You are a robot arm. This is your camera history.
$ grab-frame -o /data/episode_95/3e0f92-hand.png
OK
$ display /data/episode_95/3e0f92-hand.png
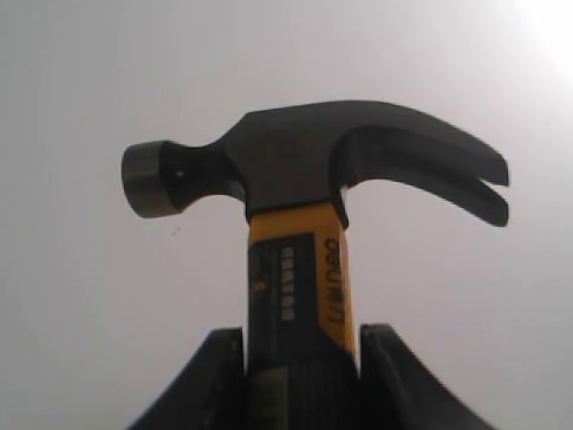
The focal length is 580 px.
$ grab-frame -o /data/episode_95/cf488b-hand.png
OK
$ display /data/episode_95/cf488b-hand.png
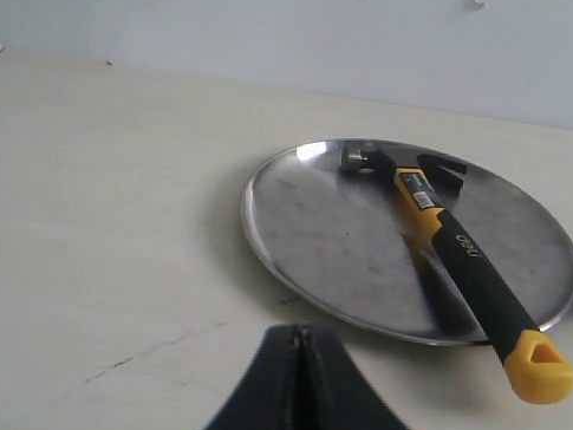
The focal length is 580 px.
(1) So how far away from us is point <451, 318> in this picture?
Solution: 38.6cm
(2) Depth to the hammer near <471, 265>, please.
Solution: 38.4cm
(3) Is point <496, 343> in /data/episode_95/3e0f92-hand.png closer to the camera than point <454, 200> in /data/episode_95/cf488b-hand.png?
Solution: No
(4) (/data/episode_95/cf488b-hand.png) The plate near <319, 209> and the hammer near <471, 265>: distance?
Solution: 13.8cm
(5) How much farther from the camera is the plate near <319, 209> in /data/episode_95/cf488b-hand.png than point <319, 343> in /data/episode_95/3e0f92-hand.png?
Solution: 37.4cm
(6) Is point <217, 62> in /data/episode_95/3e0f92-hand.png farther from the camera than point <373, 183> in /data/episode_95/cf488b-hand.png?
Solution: Yes
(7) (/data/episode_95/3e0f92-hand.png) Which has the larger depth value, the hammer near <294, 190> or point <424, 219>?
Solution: Point <424, 219>
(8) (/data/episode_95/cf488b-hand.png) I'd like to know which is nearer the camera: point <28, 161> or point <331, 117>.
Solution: Point <28, 161>
